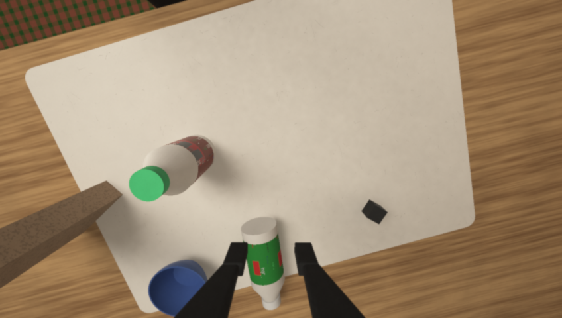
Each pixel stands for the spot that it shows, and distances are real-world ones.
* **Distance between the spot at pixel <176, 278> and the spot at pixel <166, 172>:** 26.1 centimeters
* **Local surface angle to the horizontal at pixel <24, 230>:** 90 degrees
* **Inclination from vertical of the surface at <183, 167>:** 25 degrees
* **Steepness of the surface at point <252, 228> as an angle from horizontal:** 90 degrees
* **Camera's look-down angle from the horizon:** 77 degrees
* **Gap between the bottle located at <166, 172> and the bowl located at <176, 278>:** 13.1 centimeters
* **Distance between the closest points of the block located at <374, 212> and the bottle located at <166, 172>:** 24.5 centimeters
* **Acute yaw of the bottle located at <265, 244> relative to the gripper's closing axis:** 81 degrees
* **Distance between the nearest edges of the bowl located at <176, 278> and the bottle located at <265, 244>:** 6.2 centimeters
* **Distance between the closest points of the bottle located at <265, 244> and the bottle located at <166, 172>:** 9.9 centimeters
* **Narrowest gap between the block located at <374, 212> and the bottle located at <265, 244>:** 13.7 centimeters
